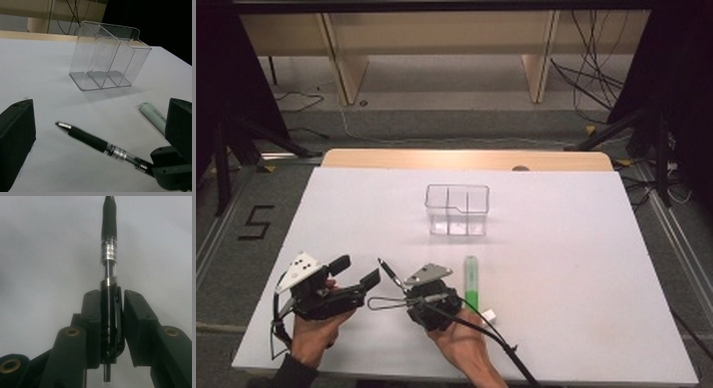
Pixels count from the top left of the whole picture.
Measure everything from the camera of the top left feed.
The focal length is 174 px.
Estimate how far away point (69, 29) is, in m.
2.010
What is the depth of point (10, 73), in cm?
28.4
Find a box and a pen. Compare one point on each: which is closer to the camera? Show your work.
Box: pixel (105, 56), depth ~ 27.4 cm
Pen: pixel (94, 141), depth ~ 16.5 cm
Depths: 16.5 < 27.4
Closer: pen
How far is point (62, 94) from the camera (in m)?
0.281
